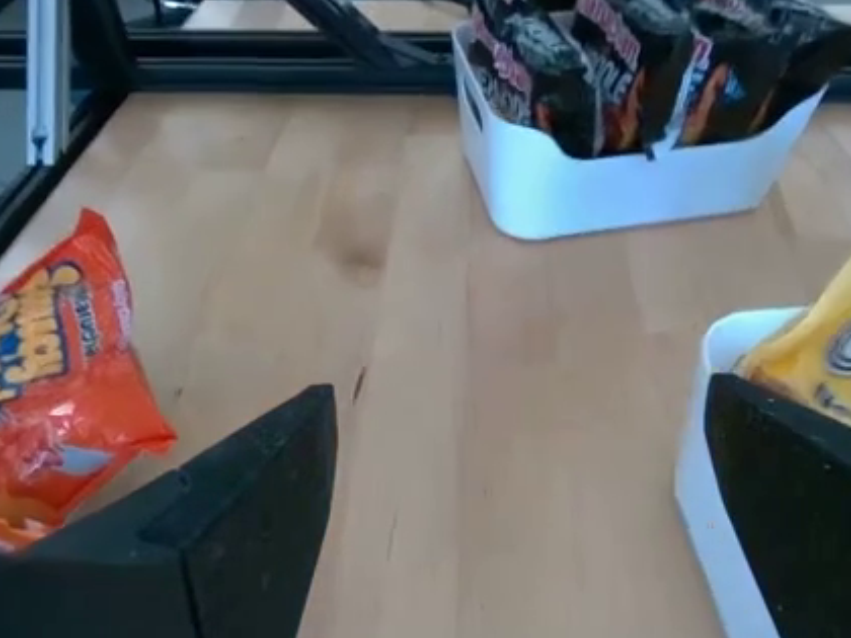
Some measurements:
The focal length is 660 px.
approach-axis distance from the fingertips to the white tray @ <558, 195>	10.5 in
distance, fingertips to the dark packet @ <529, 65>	10.6 in
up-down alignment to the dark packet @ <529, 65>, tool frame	2.1 in up
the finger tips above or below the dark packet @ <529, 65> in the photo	below
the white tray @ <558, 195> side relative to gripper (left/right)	right
